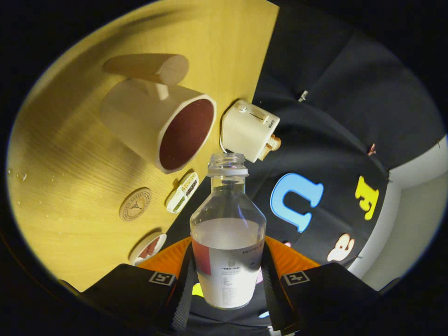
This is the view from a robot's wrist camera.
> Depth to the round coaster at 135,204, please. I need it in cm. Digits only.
25.2
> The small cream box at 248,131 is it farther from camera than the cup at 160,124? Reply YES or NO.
YES
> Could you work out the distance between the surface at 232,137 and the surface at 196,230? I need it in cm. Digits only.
44.3
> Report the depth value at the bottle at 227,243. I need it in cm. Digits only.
8.9
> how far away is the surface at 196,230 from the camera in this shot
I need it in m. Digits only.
0.101
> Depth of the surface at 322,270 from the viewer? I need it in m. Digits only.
0.056
